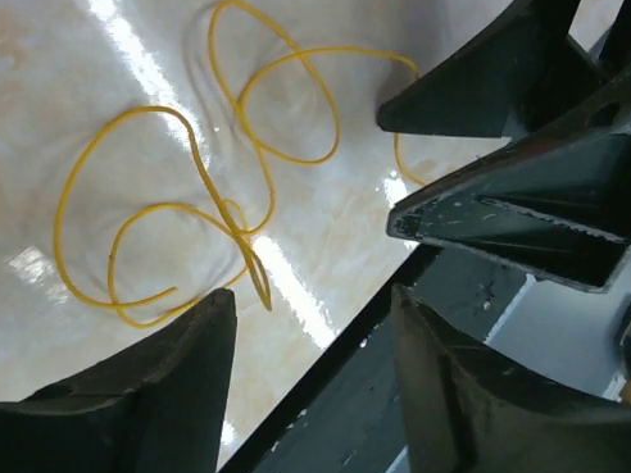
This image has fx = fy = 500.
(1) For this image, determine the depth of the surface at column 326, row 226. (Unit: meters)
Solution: It's roughly 0.254 metres from the lens.
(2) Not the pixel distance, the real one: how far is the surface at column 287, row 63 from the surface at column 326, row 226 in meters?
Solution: Roughly 0.083 metres in a straight line.
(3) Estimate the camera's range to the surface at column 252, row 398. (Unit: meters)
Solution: Looks like 0.256 metres.
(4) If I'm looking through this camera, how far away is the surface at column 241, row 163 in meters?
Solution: About 0.209 metres.
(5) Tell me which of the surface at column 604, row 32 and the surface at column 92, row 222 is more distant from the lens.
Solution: Looks like the surface at column 604, row 32.
